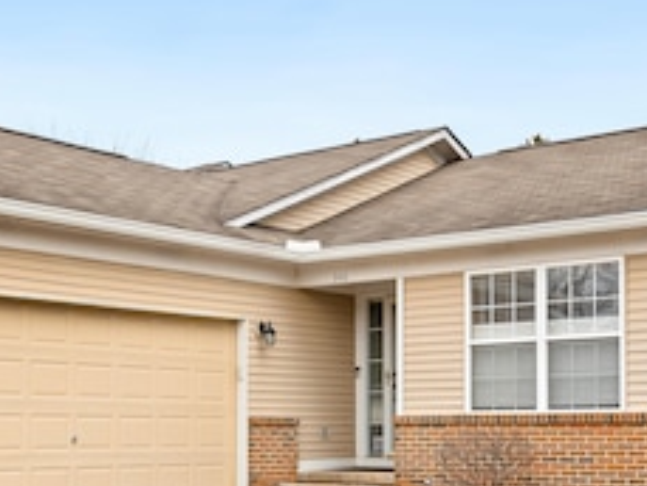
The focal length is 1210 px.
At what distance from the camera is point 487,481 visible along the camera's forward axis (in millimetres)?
13607

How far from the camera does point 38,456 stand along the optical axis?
41.3 feet

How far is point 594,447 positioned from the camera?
13.1 metres

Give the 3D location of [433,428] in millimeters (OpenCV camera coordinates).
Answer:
(1305, 2208, 14315)

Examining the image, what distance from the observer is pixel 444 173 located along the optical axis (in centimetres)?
1880

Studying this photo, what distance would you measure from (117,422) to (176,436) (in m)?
0.98

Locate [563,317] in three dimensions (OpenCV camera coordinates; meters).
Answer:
(2.66, 0.85, 13.61)

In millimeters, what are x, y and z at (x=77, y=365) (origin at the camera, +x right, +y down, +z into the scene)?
(-2710, 1352, 13087)

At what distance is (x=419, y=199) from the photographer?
17.0 metres

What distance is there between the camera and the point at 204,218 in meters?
15.4

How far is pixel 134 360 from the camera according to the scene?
45.3 ft

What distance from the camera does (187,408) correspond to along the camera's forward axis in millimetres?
14420

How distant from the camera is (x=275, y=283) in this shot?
15.6m

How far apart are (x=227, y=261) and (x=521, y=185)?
4.04 meters
